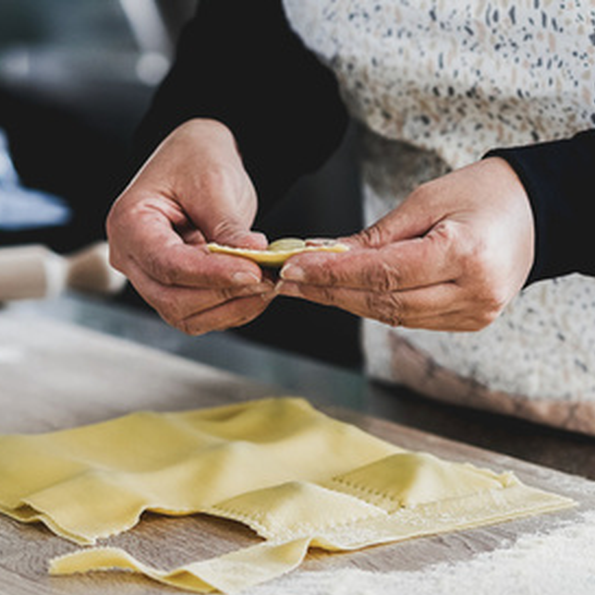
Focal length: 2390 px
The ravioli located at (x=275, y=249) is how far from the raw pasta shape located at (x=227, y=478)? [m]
0.130
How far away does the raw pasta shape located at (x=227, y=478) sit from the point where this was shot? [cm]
132.6
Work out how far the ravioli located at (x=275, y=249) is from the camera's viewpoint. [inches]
51.9
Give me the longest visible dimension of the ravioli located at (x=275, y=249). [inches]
2.9
